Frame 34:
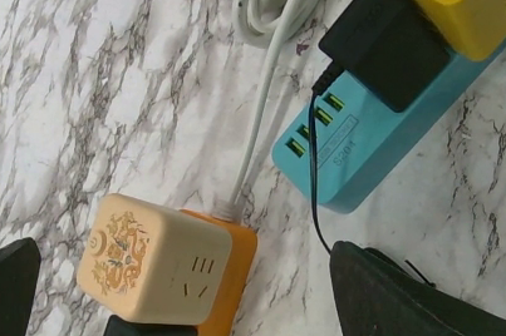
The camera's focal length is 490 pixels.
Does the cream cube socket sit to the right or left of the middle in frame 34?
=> Left
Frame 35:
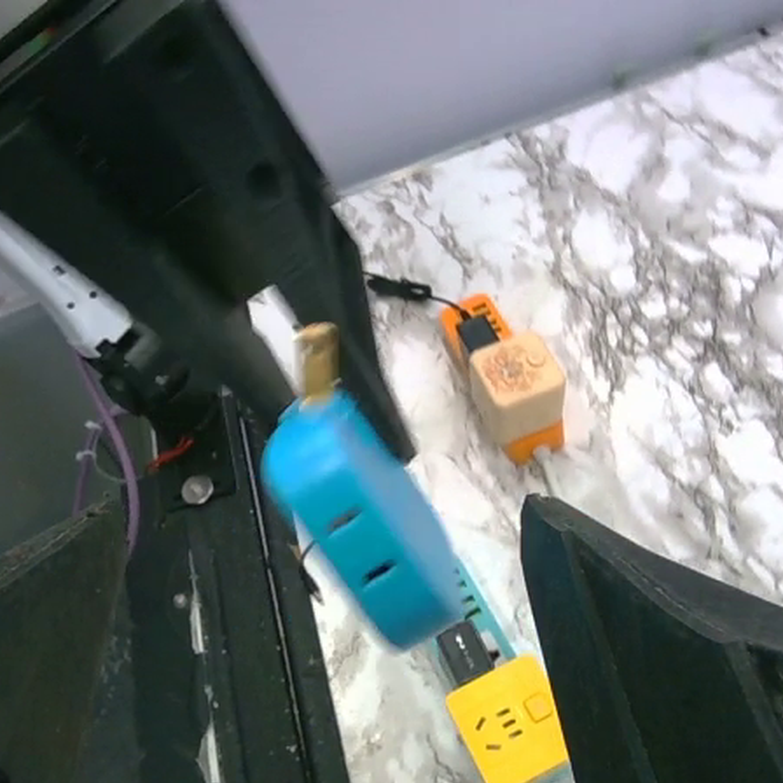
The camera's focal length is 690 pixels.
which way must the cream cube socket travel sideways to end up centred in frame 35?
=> Left
